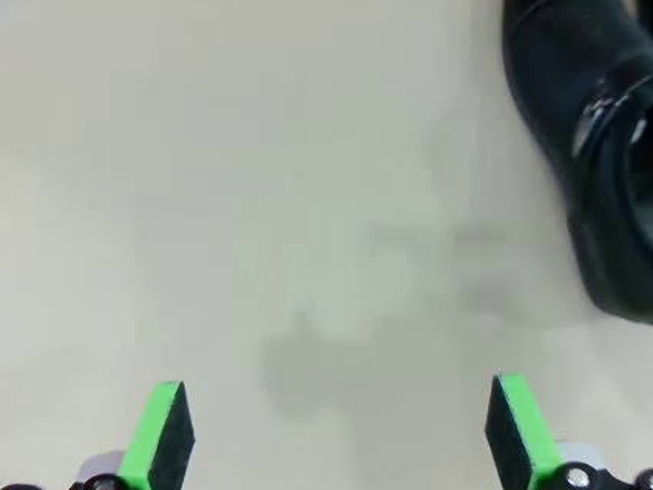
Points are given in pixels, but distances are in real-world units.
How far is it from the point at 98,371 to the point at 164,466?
0.25 m

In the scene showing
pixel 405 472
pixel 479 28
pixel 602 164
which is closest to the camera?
pixel 602 164

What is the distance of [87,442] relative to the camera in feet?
1.06

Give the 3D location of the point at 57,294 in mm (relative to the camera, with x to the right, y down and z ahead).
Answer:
(-174, 33, 333)

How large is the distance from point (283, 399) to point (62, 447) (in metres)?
0.15

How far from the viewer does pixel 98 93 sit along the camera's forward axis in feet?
1.13

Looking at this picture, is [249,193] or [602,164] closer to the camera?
[602,164]

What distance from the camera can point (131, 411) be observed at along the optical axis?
0.33 metres

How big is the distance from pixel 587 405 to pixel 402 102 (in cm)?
23.0

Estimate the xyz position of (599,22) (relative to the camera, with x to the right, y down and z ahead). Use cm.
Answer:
(16.5, -13.4, 29.1)

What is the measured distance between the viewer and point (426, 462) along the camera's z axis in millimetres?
324

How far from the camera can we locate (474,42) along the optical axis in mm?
347

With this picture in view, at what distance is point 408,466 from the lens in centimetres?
32.3

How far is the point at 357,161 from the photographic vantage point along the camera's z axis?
34.0 centimetres

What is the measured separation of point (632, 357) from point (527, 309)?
85 mm

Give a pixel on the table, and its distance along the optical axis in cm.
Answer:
(226,158), 34.1 cm

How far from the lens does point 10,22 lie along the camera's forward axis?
0.35m

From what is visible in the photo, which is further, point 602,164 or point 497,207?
point 497,207
